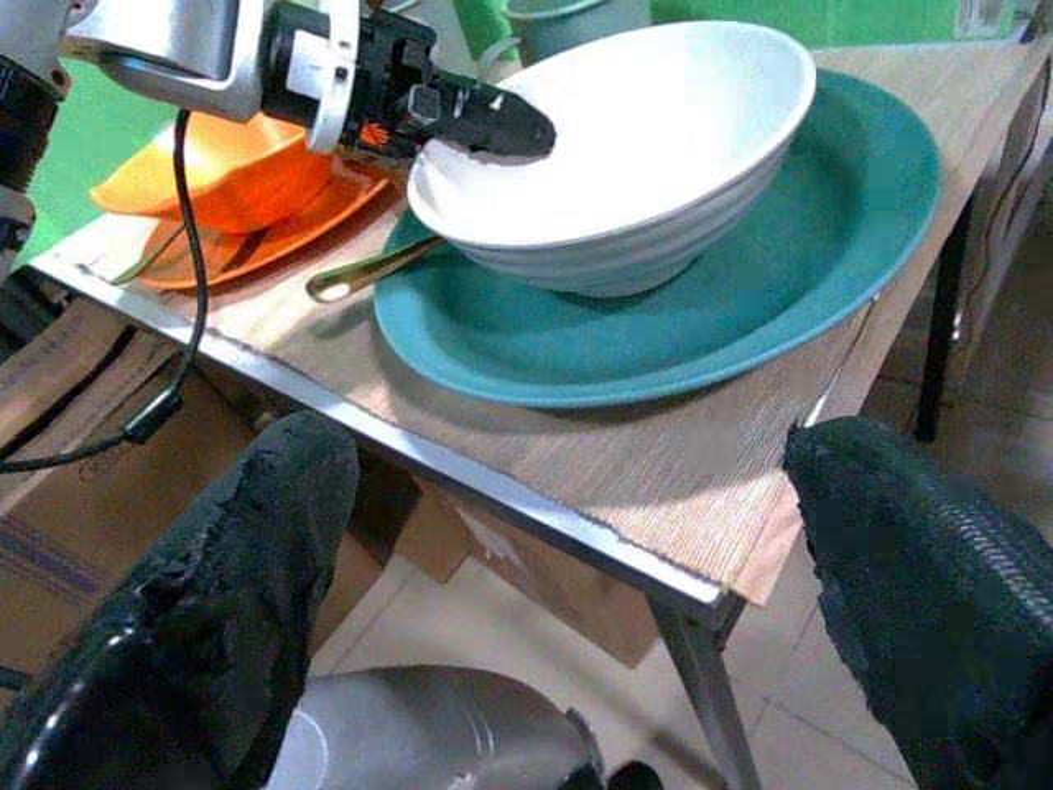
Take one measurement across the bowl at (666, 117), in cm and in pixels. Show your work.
Real size ≈ 14.1 cm
Opposite edges: (484, 264), (773, 31)
Apparent size = sqrt((773 - 484)^2 + (264 - 31)^2) = 371 px
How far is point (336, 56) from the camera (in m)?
0.259
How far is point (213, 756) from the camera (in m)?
0.063
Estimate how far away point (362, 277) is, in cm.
30.5
